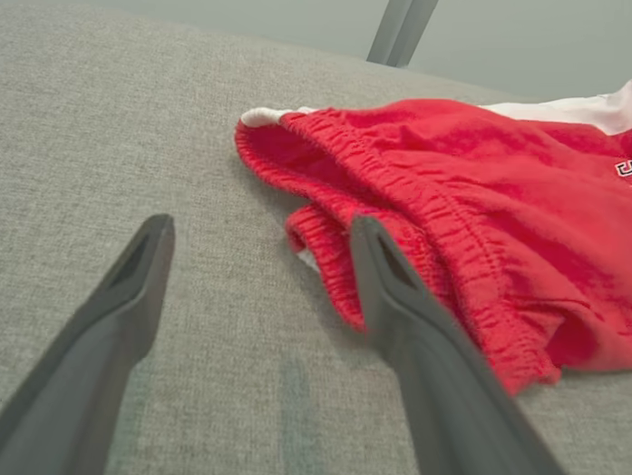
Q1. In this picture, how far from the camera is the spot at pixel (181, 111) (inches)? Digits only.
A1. 8.3

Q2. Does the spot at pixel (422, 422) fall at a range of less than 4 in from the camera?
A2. Yes

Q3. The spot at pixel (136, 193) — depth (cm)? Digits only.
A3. 16.4

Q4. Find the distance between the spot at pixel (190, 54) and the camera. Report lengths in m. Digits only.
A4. 0.258

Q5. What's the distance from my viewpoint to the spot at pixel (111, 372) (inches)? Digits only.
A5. 2.8

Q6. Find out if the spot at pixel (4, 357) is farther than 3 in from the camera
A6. Yes

